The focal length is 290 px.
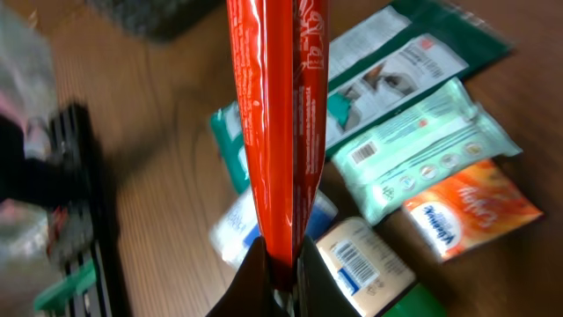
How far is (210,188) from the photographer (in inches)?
13.33

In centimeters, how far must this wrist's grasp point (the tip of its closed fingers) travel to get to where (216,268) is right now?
22.5

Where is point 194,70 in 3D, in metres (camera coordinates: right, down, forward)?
(-0.131, -0.134, 0.444)

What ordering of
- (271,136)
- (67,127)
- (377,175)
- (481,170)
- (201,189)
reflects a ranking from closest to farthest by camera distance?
1. (271,136)
2. (481,170)
3. (377,175)
4. (201,189)
5. (67,127)

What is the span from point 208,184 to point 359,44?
0.795ft

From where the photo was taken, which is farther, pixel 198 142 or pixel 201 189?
pixel 198 142

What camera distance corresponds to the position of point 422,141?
248mm

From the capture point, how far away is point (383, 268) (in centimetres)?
18.6

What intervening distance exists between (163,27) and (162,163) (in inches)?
9.50

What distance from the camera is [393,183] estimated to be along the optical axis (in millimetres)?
247

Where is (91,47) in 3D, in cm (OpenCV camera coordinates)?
(-40.6, -23.8, 61.1)

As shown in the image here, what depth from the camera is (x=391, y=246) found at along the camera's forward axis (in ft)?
0.801

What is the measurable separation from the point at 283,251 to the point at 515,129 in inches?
10.61

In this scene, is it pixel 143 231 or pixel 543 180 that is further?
pixel 143 231

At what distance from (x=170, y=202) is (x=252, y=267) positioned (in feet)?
1.018

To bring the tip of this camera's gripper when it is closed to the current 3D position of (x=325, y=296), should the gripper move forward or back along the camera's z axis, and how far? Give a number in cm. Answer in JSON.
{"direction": "back", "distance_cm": 3.6}

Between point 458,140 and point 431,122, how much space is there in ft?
0.087

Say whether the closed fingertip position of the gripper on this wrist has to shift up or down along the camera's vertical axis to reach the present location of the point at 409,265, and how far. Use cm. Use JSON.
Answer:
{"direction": "down", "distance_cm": 5.4}

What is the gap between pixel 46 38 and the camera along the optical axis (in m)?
0.730

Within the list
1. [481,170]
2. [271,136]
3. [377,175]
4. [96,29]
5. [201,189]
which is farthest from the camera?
[96,29]

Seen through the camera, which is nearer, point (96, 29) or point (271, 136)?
point (271, 136)

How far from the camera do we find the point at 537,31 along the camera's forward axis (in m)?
0.275

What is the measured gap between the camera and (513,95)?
0.848ft

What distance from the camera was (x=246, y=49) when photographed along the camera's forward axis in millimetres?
74

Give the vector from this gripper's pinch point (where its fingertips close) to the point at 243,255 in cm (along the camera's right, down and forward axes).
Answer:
(-2.6, 3.8, 11.6)

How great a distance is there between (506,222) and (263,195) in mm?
207

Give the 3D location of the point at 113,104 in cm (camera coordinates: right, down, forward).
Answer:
(-28.7, -9.1, 49.1)
